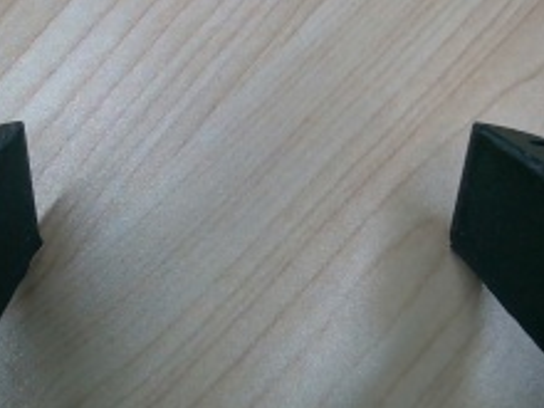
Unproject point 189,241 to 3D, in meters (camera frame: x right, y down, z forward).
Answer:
(-0.016, 0.007, 0.100)

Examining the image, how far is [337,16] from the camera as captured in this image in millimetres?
123

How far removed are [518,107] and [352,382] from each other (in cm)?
6.8

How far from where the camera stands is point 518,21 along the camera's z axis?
128mm

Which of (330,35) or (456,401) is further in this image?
(330,35)

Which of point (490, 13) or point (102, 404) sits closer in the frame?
point (102, 404)

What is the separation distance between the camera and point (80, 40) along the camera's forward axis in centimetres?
11.3

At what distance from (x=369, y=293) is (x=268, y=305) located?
0.062 ft

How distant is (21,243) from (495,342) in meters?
0.083

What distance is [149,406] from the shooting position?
9.0 centimetres

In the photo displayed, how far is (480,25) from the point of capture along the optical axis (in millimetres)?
126

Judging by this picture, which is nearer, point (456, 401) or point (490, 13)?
point (456, 401)

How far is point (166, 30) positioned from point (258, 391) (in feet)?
0.253

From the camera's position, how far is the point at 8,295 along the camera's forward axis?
0.244 ft

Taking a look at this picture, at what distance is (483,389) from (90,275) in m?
0.072

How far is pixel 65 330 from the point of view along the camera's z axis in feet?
0.301

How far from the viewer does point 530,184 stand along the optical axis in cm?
7.8

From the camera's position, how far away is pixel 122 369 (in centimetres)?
9.1

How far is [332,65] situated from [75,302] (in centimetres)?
7.2

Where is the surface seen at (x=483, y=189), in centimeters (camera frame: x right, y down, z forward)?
(3.3, -0.2, 8.9)

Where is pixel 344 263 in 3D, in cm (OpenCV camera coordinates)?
(1.3, 1.1, 10.3)
